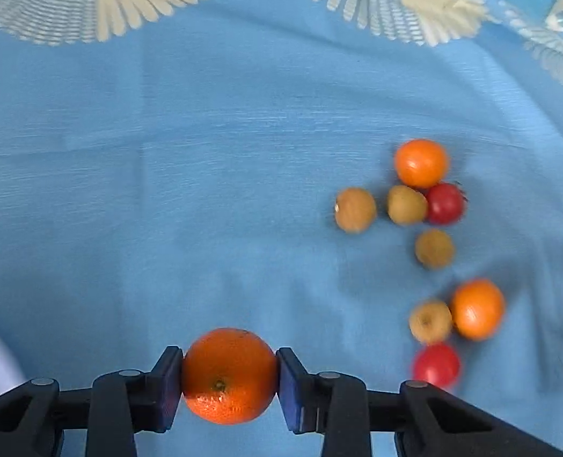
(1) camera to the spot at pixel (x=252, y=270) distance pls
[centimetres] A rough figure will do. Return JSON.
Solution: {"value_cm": 23}
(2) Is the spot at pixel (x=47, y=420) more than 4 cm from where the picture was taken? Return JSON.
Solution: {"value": true}
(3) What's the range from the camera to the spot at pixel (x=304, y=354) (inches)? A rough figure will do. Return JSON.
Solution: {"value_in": 9}
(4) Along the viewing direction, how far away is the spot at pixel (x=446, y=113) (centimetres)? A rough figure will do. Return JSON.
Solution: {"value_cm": 31}
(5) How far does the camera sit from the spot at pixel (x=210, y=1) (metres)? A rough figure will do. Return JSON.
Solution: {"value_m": 0.30}
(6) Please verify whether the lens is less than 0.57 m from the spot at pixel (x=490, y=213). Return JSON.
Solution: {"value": true}
